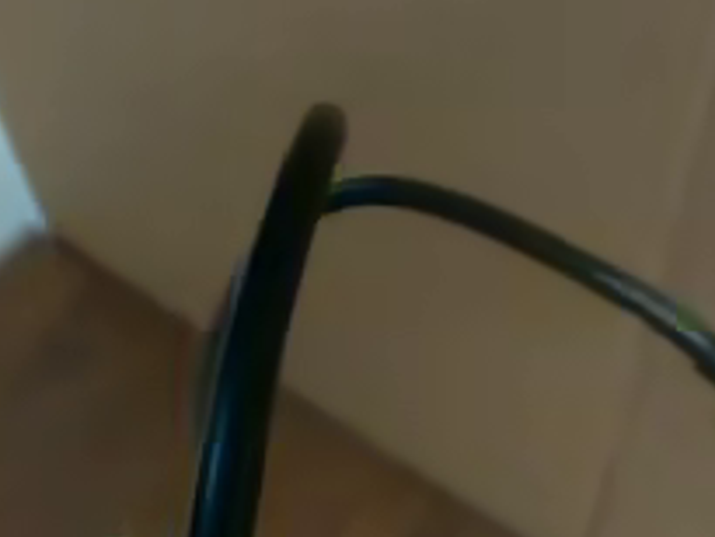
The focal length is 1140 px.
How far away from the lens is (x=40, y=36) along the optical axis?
0.563m

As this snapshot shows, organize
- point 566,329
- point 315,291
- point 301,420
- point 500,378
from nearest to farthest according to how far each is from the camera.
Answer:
point 566,329
point 500,378
point 315,291
point 301,420

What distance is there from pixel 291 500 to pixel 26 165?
26.9cm

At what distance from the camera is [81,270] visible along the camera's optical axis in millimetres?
723

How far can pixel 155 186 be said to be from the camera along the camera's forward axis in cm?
59.9

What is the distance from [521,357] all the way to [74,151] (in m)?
0.287

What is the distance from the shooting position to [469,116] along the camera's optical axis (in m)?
0.400

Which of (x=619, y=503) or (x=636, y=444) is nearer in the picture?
(x=636, y=444)

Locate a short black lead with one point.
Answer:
(524, 245)

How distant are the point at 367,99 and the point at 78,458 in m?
0.315

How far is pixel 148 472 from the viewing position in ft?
2.060

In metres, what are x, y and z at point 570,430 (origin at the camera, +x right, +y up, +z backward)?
(0.088, -0.070, -0.498)

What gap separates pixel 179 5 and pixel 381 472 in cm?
28.1

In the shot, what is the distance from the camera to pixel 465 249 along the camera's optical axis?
1.506 feet

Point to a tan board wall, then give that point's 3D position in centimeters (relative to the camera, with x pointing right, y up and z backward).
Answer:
[458, 88], at (3.1, 5.8, -39.5)

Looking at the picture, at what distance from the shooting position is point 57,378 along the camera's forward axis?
2.204 feet

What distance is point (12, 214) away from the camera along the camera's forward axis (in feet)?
2.363

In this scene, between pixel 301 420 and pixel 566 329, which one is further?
pixel 301 420

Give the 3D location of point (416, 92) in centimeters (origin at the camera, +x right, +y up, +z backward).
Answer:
(1.8, 6.0, -40.8)
